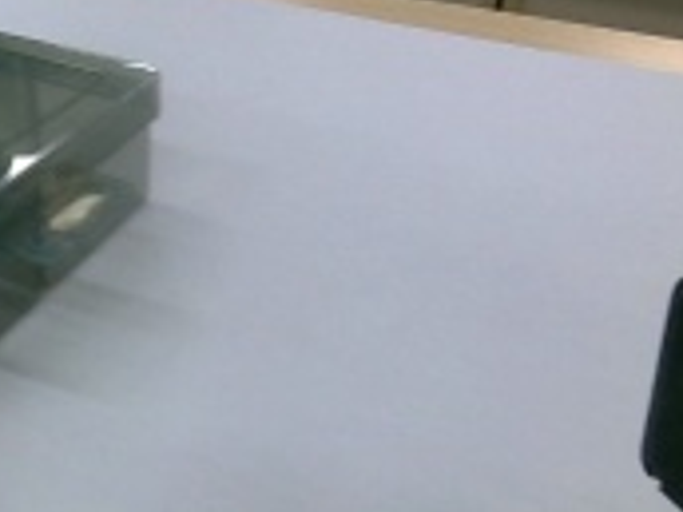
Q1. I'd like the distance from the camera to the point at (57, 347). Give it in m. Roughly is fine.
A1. 0.22 metres

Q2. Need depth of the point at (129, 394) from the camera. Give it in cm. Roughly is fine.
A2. 21 centimetres

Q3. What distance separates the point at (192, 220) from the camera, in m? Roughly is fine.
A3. 0.28 metres

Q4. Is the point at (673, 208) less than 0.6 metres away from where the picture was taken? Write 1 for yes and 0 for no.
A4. 1

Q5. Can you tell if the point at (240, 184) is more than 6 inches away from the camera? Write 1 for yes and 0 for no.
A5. 1

